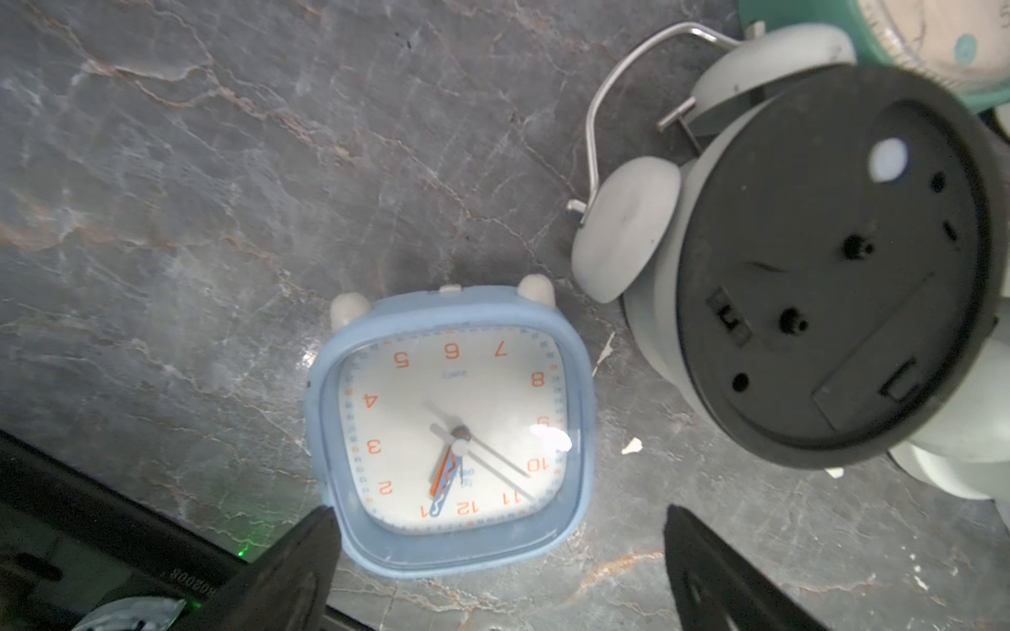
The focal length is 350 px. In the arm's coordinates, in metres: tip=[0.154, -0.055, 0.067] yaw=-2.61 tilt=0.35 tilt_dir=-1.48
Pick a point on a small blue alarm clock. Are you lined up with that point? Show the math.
Small blue alarm clock: pixel (450, 410)
Spot straight below the gripper: (490, 465)
Error right in the image ≈ -0.013 m
Error up in the image ≈ 0.019 m
Image right, in the arm's axes = (cos(yaw), sin(yaw)) = (cos(-2.61), sin(-2.61)) = (-0.862, -0.507)
Image up, in the arm's axes = (-sin(yaw), cos(yaw)) = (0.507, -0.862)
Move = error right × image right + error up × image up = -0.013 × (-0.862, -0.507) + 0.019 × (0.507, -0.862) = (0.021, -0.010) m
Target = tip + move = (0.154, -0.055) + (0.021, -0.010) = (0.175, -0.065) m
Distance to move = √(0.021² + (-0.010)²) = 0.023 m
Lined up (within 0.02 m)? 0.023 ≥ 0.02, so no
